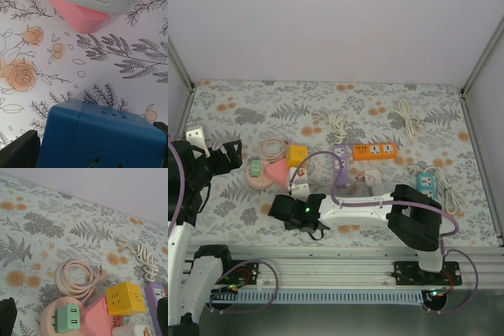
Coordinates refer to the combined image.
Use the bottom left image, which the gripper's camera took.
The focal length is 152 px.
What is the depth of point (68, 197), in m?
0.582
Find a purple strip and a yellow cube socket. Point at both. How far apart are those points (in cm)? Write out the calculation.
Purple strip: at (154, 295), depth ≈ 42.2 cm
Yellow cube socket: at (124, 298), depth ≈ 30.9 cm
Offset in the image plane ≈ 11.9 cm
Depth offset = 42.2 - 30.9 = 11.3 cm
Straight-line distance = sqrt(offset in the image plane^2 + depth offset^2) = sqrt(11.9^2 + 11.3^2) = 16.4 cm
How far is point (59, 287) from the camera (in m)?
0.366
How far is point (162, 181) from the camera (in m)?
0.547
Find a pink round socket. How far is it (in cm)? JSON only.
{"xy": [49, 320], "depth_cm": 27.1}
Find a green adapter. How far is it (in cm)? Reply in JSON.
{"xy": [67, 318], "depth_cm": 24.6}
